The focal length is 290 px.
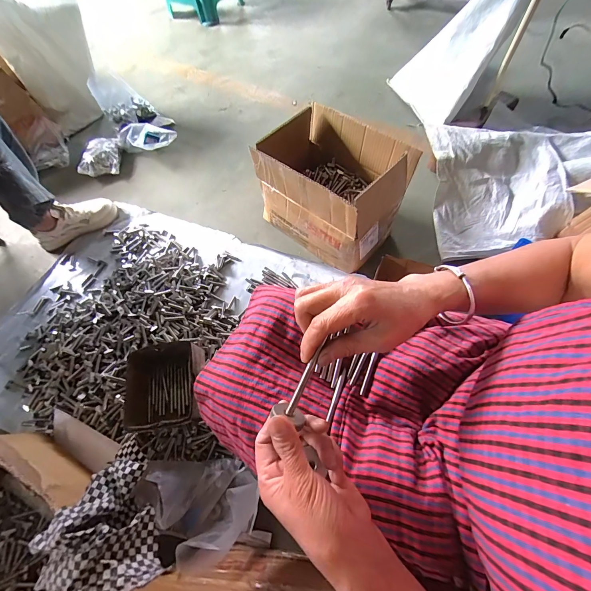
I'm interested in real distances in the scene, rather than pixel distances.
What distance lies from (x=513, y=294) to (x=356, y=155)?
0.656 metres

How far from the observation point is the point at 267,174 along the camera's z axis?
2.419 feet

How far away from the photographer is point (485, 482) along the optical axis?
21.1 cm

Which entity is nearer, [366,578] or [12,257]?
[366,578]

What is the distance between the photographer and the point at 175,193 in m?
1.038

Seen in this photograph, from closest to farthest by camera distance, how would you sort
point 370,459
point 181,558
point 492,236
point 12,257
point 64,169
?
point 370,459
point 181,558
point 492,236
point 12,257
point 64,169

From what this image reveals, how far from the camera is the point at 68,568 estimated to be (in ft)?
1.337

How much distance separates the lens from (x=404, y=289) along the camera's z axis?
10.12 inches

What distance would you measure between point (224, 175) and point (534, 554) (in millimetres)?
1181

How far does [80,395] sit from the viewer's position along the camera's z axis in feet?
2.134

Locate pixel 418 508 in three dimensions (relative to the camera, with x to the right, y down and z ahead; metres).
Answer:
(0.116, 0.202, 0.271)

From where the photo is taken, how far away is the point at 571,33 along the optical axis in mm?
1318

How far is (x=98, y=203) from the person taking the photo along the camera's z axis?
38.02 inches

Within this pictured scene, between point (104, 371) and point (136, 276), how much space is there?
0.279 m

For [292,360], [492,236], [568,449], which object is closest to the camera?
[568,449]

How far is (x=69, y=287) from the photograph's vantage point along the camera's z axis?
88.5 cm

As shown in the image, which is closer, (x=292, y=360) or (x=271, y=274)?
(x=292, y=360)

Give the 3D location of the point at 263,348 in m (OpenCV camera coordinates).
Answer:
(-0.040, 0.066, 0.361)

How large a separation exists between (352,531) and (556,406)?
16.4 cm

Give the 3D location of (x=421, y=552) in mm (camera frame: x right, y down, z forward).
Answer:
(113, 231, 258)

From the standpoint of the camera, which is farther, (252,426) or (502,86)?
(502,86)

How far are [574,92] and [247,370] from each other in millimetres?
1702

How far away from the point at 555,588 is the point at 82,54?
5.632 ft
